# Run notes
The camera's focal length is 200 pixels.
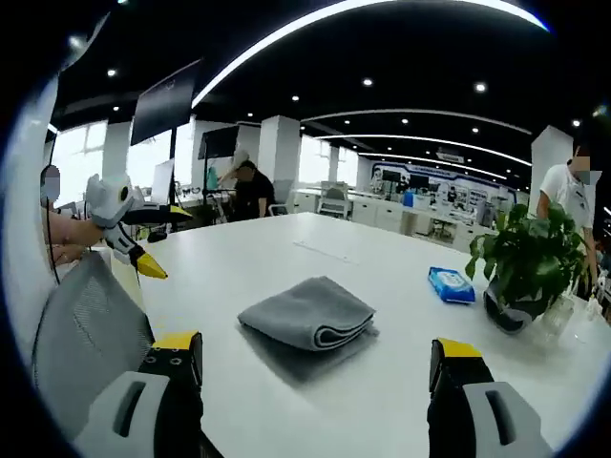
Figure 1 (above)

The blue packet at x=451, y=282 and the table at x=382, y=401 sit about 0.406 metres from each other.
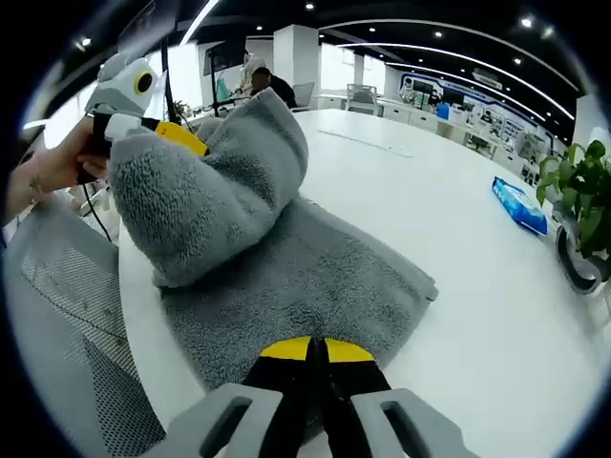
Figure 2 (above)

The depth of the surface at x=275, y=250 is 0.167 metres.
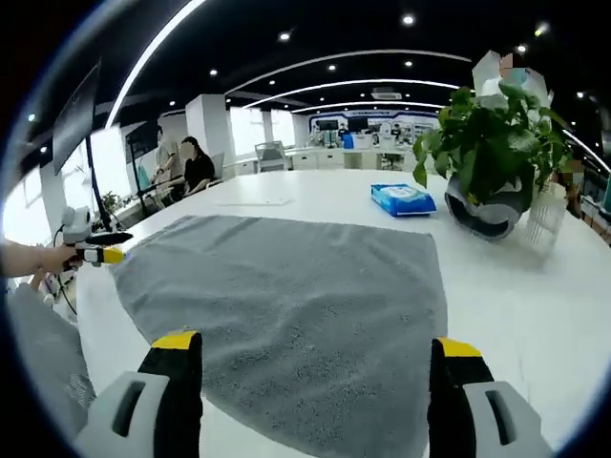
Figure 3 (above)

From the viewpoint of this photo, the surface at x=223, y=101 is 3.333 metres away.
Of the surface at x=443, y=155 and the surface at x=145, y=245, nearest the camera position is the surface at x=443, y=155.
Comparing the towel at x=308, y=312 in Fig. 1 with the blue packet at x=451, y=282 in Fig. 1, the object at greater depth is the blue packet.
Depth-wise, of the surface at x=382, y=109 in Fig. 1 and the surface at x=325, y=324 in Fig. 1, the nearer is the surface at x=325, y=324 in Fig. 1.
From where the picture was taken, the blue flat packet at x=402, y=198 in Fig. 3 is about 0.386 metres away.
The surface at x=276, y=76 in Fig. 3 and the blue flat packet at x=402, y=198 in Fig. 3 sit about 4.882 metres from each other.
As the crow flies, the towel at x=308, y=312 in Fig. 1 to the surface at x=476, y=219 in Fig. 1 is 3.518 metres.
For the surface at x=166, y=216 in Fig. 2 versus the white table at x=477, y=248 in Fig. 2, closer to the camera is the surface at x=166, y=216 in Fig. 2.
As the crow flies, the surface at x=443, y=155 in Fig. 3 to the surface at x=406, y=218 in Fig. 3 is 0.157 metres.
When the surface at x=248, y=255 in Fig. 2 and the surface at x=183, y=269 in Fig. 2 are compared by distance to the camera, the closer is the surface at x=183, y=269 in Fig. 2.
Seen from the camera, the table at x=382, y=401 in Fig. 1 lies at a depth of 0.191 metres.
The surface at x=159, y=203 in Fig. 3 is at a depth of 1.737 metres.
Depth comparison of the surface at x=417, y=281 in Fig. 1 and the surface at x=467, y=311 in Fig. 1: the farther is the surface at x=417, y=281 in Fig. 1.
